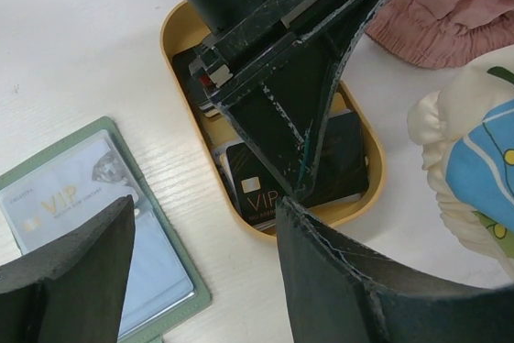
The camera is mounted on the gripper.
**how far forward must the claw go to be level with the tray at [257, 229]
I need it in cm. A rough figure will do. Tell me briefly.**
The along-axis distance from the fingertips to the tray at [257, 229] works out to 4 cm.

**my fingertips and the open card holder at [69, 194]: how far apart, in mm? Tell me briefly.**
The distance from the fingertips to the open card holder at [69, 194] is 166 mm.

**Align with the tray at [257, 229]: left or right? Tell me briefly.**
Relative to the gripper, the tray at [257, 229] is on the right.

